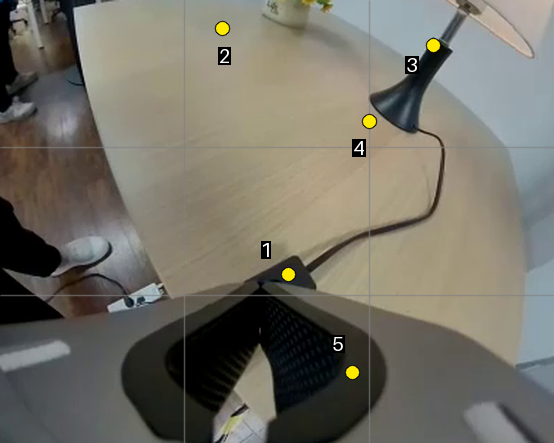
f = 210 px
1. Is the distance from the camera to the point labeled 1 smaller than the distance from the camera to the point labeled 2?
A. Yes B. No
A
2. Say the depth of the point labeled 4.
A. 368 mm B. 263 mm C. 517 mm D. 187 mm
B
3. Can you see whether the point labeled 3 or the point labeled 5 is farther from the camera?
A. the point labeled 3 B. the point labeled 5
A
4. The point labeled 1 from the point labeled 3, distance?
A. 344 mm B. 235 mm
A
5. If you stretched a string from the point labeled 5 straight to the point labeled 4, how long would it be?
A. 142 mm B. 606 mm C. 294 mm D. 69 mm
C
